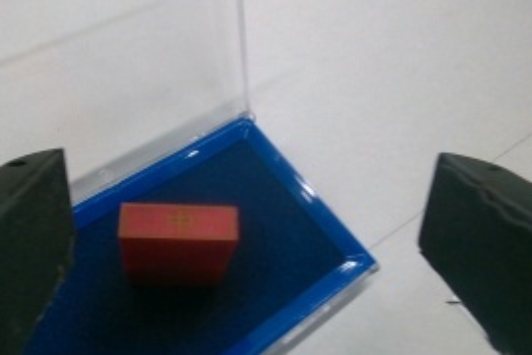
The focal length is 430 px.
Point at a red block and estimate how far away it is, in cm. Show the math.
Pixel: (179, 238)
Endpoints: (121, 243), (236, 247)
Size in pixels = √((236 - 121)² + (247 - 243)²) = 115 px
Real size ≈ 3.3 cm
Distance from the camera = focal length × real size / size in pixels = 430 × 3.3 / 115 = 12.3 cm
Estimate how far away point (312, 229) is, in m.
0.171
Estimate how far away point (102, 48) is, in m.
0.220
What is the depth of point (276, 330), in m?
0.150
